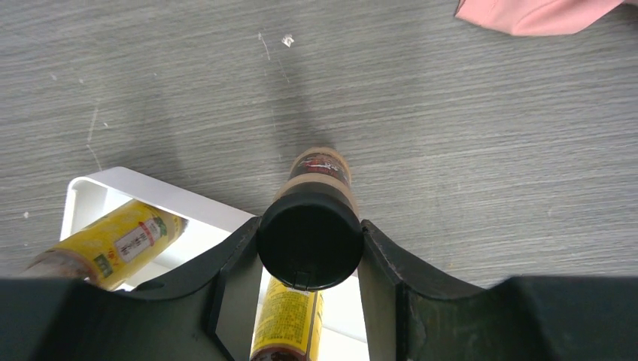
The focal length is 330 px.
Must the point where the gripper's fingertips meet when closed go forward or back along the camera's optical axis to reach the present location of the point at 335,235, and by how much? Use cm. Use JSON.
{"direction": "back", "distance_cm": 2.8}

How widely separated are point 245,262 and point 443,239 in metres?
0.198

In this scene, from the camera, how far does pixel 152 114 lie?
245 mm

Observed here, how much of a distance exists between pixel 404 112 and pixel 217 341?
20.2 cm

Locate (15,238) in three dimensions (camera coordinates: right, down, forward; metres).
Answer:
(-0.259, 0.047, 0.279)

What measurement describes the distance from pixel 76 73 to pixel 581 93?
364 mm

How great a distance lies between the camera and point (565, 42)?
21.6 cm

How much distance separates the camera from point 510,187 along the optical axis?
0.243m

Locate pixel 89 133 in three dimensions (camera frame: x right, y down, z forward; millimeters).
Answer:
(-176, -40, 251)

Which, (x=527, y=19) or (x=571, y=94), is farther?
(x=571, y=94)

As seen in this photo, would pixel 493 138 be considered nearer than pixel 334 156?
No

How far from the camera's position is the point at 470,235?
25.4 cm

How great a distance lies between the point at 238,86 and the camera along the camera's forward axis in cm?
23.6

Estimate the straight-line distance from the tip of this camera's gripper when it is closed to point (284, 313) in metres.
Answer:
0.075

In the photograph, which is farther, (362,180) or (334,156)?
(362,180)

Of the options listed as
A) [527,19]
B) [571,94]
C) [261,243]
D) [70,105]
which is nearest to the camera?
[261,243]

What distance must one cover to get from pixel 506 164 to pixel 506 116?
35mm

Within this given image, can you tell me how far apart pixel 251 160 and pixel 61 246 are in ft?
0.419

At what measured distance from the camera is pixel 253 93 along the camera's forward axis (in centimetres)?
23.7

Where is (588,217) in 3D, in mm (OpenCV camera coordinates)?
(209, 25, 245)

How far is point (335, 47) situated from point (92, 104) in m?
0.188

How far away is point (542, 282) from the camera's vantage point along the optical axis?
0.033 m

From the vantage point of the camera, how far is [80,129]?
251 mm

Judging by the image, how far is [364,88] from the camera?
0.232 meters

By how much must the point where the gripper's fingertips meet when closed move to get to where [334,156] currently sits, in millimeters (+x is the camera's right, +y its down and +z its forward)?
(16, -37, 65)

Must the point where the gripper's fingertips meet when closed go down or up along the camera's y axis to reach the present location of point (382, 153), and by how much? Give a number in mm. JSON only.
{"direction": "up", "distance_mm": 41}

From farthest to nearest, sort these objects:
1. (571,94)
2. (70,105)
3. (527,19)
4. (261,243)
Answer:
(70,105)
(571,94)
(527,19)
(261,243)
